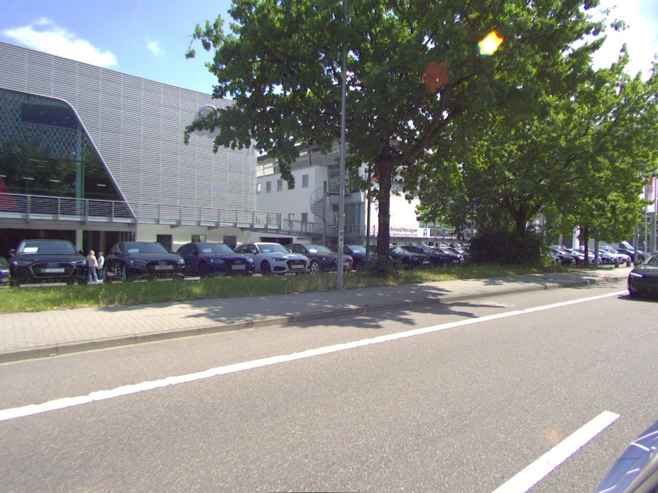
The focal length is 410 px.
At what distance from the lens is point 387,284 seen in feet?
43.1

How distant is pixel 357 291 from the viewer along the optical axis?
11.3 meters

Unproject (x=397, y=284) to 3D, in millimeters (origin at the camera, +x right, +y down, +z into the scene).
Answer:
(2164, 1159, 13119)

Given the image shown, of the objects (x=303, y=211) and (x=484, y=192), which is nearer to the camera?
(x=484, y=192)

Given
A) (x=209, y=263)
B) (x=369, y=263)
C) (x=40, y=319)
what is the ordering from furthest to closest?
(x=369, y=263) → (x=209, y=263) → (x=40, y=319)

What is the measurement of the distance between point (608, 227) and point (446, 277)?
19.5 m

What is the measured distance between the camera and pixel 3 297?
25.5ft

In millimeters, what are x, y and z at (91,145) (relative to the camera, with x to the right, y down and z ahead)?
(-14845, -6065, 24963)

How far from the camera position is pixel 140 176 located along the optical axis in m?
26.5

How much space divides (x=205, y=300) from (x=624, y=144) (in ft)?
62.3

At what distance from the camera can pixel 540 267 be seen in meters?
21.8

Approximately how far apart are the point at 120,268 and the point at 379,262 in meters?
8.57

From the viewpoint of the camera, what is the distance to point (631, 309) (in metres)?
10.1

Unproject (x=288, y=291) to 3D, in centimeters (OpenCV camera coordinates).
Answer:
(-108, 114, 1074)

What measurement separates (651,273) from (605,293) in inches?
55.3

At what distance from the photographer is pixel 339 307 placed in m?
9.01

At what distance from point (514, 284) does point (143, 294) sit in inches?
478

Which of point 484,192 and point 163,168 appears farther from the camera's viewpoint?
point 163,168

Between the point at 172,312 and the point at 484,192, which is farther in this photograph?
the point at 484,192

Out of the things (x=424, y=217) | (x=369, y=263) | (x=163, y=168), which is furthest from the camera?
(x=163, y=168)

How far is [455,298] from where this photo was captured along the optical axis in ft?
37.3

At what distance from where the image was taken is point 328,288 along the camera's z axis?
11572mm

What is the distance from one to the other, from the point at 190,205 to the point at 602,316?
2572 cm
